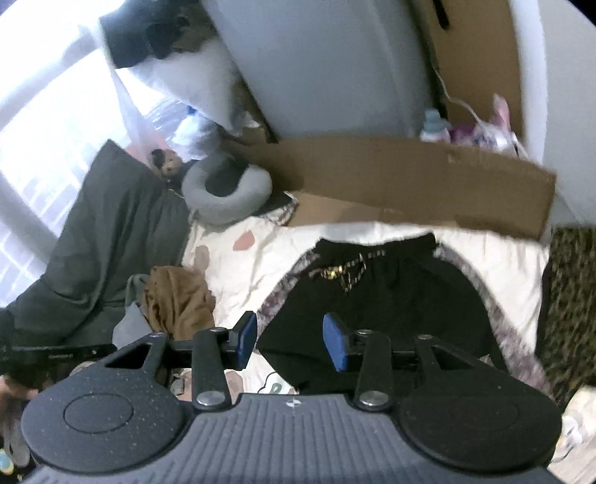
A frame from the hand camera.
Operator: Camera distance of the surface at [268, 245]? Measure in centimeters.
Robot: 80.9cm
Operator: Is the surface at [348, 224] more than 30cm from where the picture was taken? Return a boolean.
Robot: True
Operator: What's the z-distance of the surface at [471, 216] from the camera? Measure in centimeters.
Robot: 56.2cm
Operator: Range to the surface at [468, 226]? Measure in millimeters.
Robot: 591mm
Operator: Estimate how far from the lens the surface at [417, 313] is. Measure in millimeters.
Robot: 502mm
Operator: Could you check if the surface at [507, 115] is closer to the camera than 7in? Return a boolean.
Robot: False
